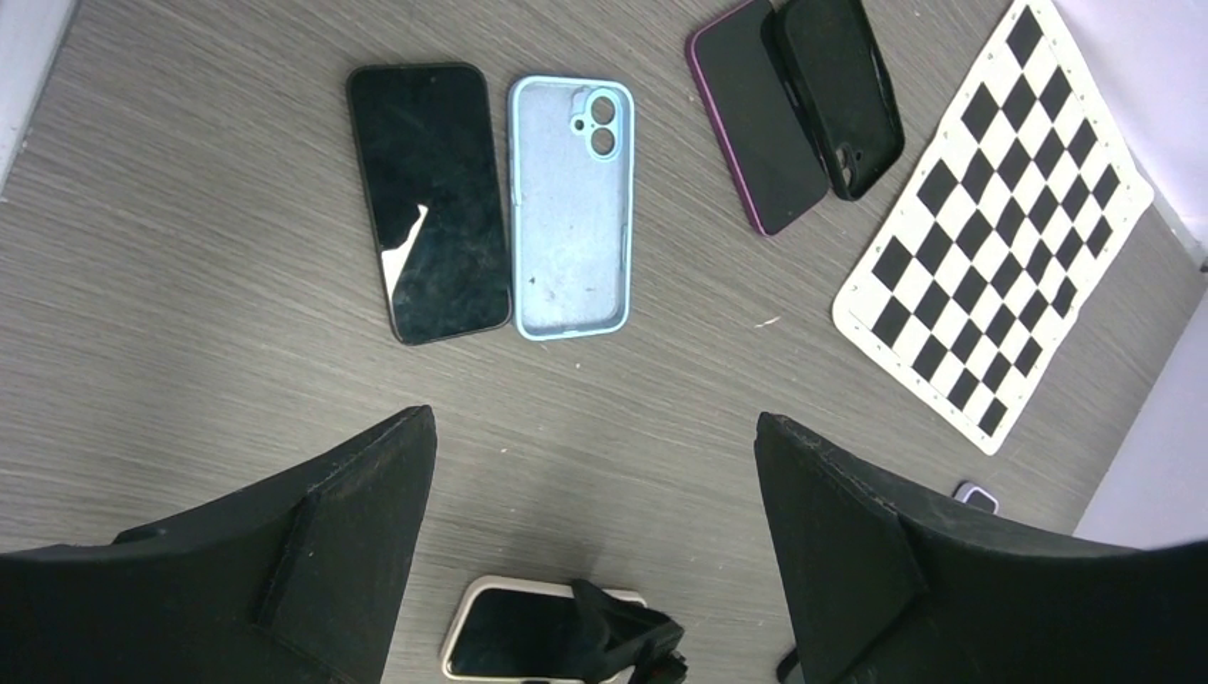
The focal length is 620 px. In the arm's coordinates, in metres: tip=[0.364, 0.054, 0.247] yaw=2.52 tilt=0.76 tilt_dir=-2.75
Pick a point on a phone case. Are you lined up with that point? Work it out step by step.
Phone case: at (571, 178)
Going straight down, the gripper lands at: (413, 288)
Offset right in the picture ≈ 0.096 m
Offset up in the picture ≈ 0.060 m
Picture right, in the arm's axes = (cos(yaw), sin(yaw)) = (cos(2.52), sin(2.52)) = (-0.813, 0.582)
Picture up, in the arm's axes = (-sin(yaw), cos(yaw)) = (-0.582, -0.813)
Move = offset right × picture right + offset up × picture up = 0.096 × (-0.813, 0.582) + 0.060 × (-0.582, -0.813) = (-0.113, 0.007) m
New position = tip + move = (0.364, 0.054) + (-0.113, 0.007) = (0.251, 0.061) m
Distance to move = √((-0.113)² + 0.007²) = 0.113 m
Lined up (within 0.02 m)? 0.113 ≥ 0.02, so no
